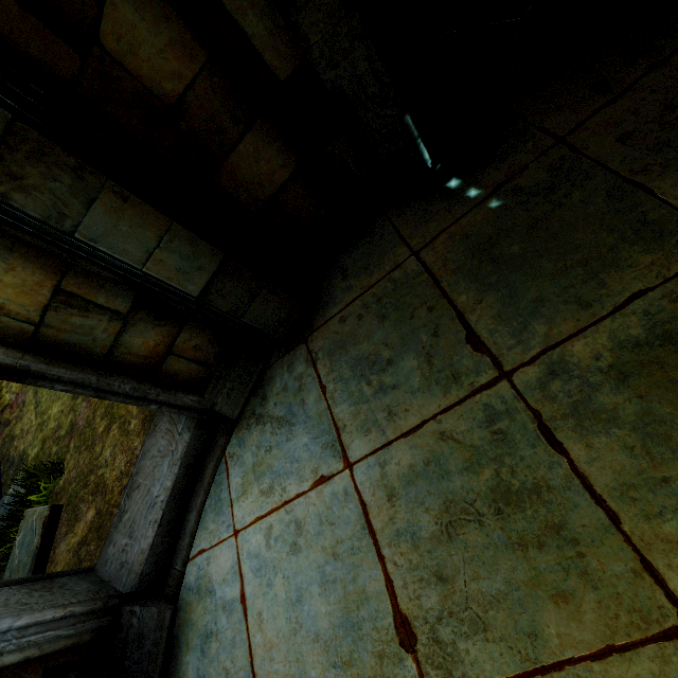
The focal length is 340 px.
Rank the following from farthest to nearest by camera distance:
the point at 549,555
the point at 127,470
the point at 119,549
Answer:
1. the point at 127,470
2. the point at 119,549
3. the point at 549,555

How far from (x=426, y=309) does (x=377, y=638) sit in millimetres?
1886

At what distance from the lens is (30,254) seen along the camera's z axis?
1925mm

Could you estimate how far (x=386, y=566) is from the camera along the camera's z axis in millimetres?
1880

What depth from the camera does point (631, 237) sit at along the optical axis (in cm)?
176

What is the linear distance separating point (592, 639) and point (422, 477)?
35.1 inches

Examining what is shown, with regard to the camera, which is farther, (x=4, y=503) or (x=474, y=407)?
(x=4, y=503)

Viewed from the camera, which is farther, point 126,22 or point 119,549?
point 119,549

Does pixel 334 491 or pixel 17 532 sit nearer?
pixel 334 491

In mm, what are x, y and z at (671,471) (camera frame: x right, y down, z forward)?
(1357, 543, 1385)

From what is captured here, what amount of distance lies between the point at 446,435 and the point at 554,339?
2.55 ft

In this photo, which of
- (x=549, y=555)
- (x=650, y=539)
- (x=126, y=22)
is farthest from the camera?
(x=126, y=22)

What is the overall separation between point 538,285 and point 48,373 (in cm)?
304

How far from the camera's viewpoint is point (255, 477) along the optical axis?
265cm

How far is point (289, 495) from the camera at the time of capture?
94.9 inches

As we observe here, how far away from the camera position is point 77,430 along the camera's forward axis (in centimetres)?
516

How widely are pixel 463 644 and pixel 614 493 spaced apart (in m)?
0.98

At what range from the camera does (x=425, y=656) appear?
1637mm

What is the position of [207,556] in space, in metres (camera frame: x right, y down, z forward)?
(-1.03, 1.70, 2.65)

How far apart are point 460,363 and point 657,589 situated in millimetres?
1202

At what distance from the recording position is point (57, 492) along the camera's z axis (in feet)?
15.7

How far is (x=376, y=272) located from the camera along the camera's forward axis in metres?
2.68

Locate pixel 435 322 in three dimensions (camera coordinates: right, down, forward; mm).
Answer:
(637, -108, 2229)
